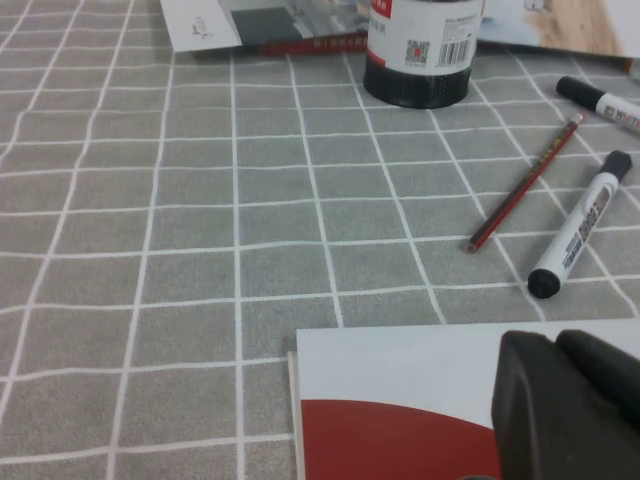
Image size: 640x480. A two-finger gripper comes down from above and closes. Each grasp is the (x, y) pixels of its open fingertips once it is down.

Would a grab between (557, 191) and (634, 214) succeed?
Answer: Yes

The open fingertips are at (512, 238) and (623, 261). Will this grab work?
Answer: Yes

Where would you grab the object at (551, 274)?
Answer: [[552, 209], [617, 233]]

